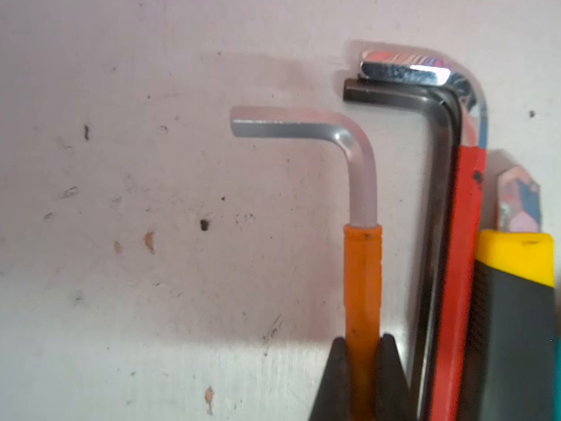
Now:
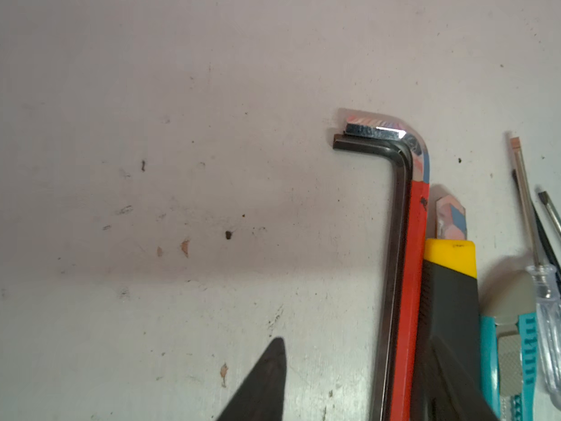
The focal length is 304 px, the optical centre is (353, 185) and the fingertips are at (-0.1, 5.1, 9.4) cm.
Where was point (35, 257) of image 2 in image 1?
out of view
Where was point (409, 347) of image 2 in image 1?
[453, 380]
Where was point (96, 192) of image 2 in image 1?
[30, 170]
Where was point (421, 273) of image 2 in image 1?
[472, 279]
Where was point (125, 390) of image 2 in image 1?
[91, 415]
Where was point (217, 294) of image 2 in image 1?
[195, 301]
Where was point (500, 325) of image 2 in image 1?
out of view
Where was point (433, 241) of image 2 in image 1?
[492, 235]
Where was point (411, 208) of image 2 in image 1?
[459, 186]
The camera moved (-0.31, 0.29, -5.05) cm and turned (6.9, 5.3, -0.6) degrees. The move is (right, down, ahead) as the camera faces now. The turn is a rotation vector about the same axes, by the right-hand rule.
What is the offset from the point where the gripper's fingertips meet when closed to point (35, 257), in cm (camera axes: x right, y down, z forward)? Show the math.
In image 1: out of view, so can't triangulate
Depth by eye: about 15.0 cm
Right of the camera: about -15.8 cm
Down from the camera: about 3.3 cm
From the fingertips = (right, down, depth) - fingertips = (-15.8, 3.3, 15.0) - (-0.1, 5.1, 9.4) = (-15.7, -1.8, 5.6) cm
Is that point where the fingertips would close? no
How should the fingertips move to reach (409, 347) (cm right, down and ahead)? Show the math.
In image 1: (453, 380)
Lens distortion: small
Corrected for the turn = (453, 380) rotated by (-6.9, -5.3, 0.6) degrees = (428, 431)
Shift in y = 431 - 347 = 84 px
Pixels from centre = 431 - 185 = 246 px
Depth = (focal length * move down - pixels from centre * move ahead) / shift = (304 * 0.29 - 246 * (-5.05)) / 84 = (88.16 - (-1242.3)) / 84 = 1330.46 / 84 = 15.8 cm
Right of the camera: about 2.9 cm
Down from the camera: about 7.9 cm
From the fingertips = (right, down, depth) - fingertips = (2.9, 7.9, 15.8) - (-0.1, 5.1, 9.4) = (3.0, 2.8, 6.4) cm
Is that point where the fingertips would close? no
